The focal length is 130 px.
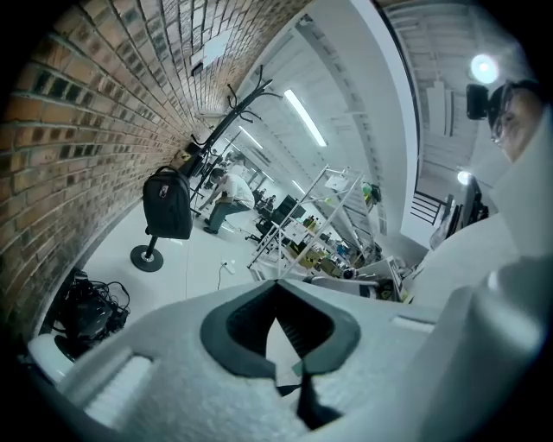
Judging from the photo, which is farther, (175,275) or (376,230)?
(376,230)

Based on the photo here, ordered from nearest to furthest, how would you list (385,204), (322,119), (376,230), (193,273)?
(193,273) < (322,119) < (385,204) < (376,230)

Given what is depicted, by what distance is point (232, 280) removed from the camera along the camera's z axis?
1.426m

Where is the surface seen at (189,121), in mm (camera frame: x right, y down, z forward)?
(-1051, -1195, 1180)

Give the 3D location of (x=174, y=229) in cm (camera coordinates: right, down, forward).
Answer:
(-60.5, 5.7, 66.3)

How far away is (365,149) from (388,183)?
1.006m

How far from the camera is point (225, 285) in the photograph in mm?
1301

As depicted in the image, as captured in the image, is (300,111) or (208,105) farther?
(300,111)

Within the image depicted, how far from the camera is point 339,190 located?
1.533 m

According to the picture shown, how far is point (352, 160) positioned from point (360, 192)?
148.4cm

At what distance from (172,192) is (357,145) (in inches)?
111.22

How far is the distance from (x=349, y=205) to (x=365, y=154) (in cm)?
92.7

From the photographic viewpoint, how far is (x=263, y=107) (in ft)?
9.193

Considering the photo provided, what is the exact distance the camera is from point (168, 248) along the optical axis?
1.118 metres

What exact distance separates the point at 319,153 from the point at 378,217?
2.756 meters

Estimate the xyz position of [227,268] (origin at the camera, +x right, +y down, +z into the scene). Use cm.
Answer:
(-62.7, 63.3, 155.8)

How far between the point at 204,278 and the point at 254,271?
2.902 feet

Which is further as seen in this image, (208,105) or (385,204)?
(385,204)

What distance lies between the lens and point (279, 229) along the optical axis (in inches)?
72.42

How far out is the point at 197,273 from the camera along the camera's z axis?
115.4 cm

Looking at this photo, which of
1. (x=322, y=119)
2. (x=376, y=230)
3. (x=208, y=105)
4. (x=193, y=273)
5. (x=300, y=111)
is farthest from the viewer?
(x=376, y=230)

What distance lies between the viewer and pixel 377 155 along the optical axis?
1.884m

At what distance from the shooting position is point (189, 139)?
1845mm
